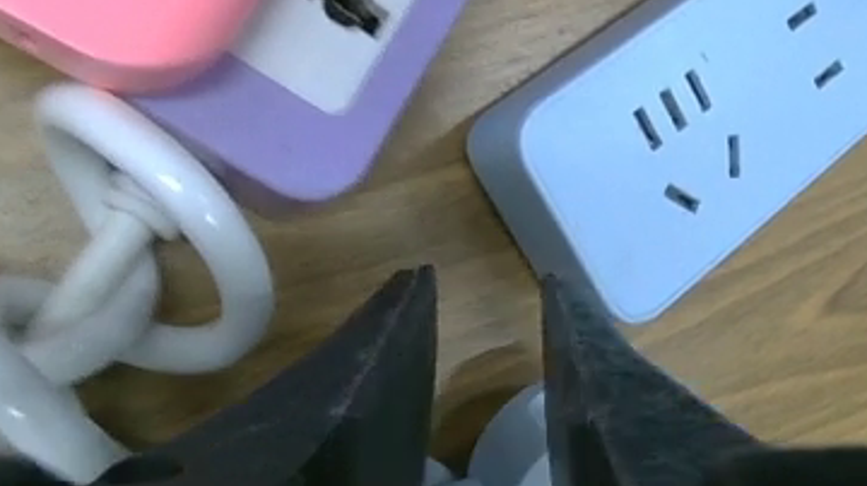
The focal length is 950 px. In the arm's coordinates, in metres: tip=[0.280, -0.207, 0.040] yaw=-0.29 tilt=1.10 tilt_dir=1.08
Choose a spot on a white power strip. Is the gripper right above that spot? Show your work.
White power strip: at (639, 159)
Going straight down, the gripper lands at: (434, 298)
Offset right in the image ≈ 0.027 m
Offset up in the image ≈ 0.023 m
Image right, in the arm's axes = (cos(yaw), sin(yaw)) = (cos(-0.29), sin(-0.29)) = (0.958, -0.286)
Image up, in the arm's axes = (-sin(yaw), cos(yaw)) = (0.286, 0.958)
Move = offset right * image right + offset up * image up = 0.027 * (0.958, -0.286) + 0.023 * (0.286, 0.958) = (0.032, 0.014) m
New position = tip + move = (0.280, -0.207) + (0.032, 0.014) = (0.312, -0.193) m
Length of the move = sqrt(0.032^2 + 0.014^2) = 0.035 m
Lined up (within 0.02 m)? 0.035 >= 0.02, so no
